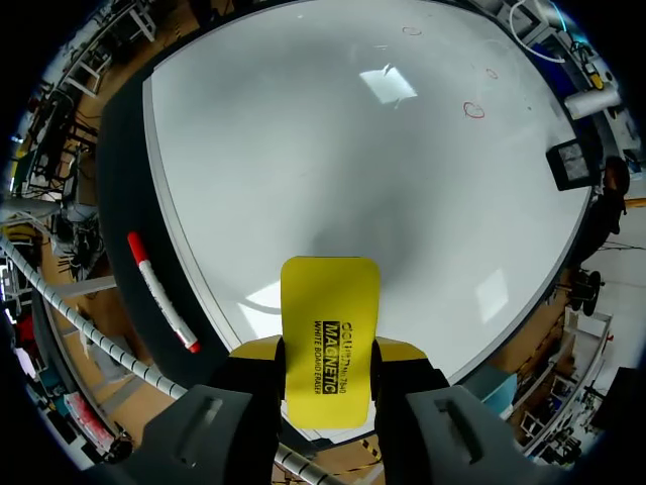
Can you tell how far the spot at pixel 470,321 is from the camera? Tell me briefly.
The estimated depth of the spot at pixel 470,321 from the camera is 17.9 cm.
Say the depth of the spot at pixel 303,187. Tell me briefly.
Relative to the camera, the spot at pixel 303,187 sits at a depth of 16.8 cm.
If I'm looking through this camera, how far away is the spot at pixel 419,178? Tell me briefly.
The depth of the spot at pixel 419,178 is 17.3 cm.
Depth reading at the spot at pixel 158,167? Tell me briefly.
Looking through the camera, the spot at pixel 158,167 is about 16.0 cm away.
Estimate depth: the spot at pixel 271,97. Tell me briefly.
The camera sees the spot at pixel 271,97 at a depth of 16.5 cm.
